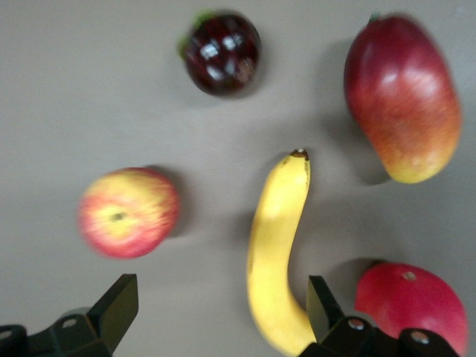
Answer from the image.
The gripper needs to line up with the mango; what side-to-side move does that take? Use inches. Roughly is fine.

5 inches to the right

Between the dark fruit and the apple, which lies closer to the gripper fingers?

the apple

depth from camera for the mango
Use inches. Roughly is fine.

around 7 inches

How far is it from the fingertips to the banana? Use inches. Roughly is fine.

around 3 inches

